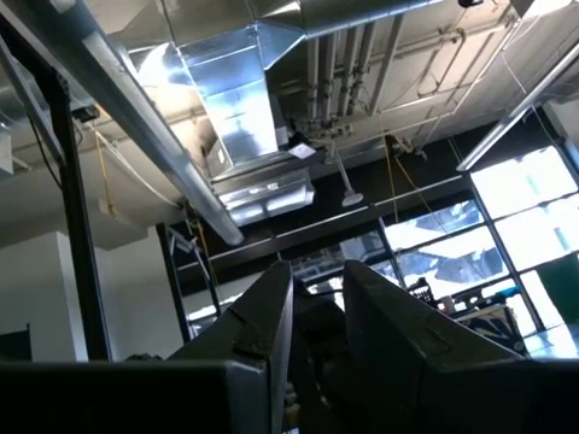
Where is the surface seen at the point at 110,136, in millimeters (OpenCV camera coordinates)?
(-1298, -581, 2830)

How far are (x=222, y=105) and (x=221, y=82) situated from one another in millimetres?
197

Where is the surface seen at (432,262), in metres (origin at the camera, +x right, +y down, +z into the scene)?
(1.601, 0.506, 4.368)

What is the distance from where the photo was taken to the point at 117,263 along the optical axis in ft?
12.920

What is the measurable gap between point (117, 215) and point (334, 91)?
88.95 inches

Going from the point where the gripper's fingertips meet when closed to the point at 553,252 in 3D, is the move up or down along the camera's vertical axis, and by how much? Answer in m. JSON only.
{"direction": "down", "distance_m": 0.383}

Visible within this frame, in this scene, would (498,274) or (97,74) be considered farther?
(498,274)

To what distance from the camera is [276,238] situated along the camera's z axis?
4.453 meters

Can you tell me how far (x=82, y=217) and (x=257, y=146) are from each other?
2384 millimetres

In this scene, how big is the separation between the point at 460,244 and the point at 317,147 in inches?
80.05

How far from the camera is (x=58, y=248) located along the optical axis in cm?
336.0

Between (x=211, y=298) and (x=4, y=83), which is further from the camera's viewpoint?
(x=211, y=298)

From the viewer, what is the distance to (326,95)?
327.2cm

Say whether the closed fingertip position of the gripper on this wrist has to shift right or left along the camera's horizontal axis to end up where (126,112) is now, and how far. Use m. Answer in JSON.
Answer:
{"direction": "left", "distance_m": 0.804}

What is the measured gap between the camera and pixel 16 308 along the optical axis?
10.512 feet

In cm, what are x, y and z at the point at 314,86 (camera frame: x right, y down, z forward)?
(19.8, -104.8, 313.6)

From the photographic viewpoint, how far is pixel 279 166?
3.794 meters

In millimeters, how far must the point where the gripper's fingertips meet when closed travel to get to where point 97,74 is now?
1820

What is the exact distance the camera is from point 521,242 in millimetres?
4399

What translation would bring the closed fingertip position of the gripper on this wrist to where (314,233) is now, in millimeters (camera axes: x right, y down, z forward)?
(271, 166, 4357)

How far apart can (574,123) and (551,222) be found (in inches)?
46.17

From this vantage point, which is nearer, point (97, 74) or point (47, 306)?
point (97, 74)

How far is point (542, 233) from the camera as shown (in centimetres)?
443.2

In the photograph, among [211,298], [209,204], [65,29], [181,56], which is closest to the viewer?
[65,29]

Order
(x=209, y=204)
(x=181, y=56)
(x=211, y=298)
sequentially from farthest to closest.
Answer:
(x=211, y=298) → (x=209, y=204) → (x=181, y=56)

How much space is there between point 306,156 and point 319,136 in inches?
8.34

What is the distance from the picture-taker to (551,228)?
4448 mm
